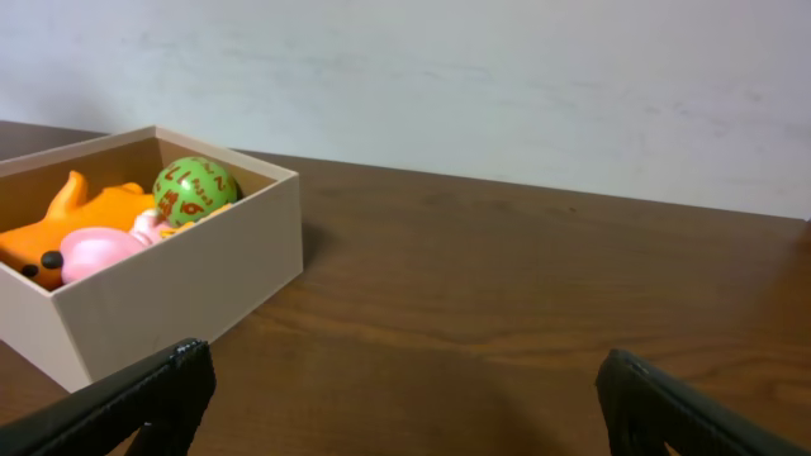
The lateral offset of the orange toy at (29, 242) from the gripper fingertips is 269 mm left.
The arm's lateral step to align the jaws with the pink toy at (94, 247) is 216 mm left.
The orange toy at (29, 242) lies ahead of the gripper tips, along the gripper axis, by 188 mm.
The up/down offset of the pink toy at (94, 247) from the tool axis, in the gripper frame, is 60 mm down.
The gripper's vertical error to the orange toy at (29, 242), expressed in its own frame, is 61 mm down.
